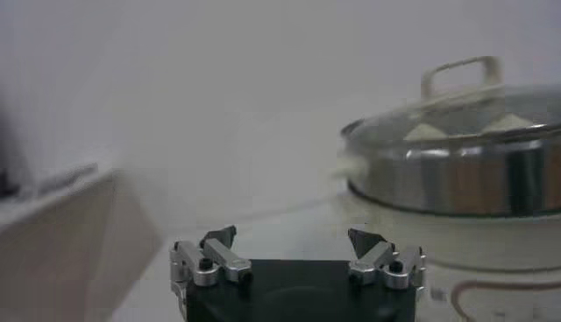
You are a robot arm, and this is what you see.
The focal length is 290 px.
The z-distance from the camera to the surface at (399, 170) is 0.291 m.
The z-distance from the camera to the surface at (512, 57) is 0.648 m.
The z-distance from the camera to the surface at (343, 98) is 0.694 m.
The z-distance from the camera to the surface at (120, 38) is 0.662 m.
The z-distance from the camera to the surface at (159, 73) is 0.677 m.
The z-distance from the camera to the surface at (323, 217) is 0.649 m.
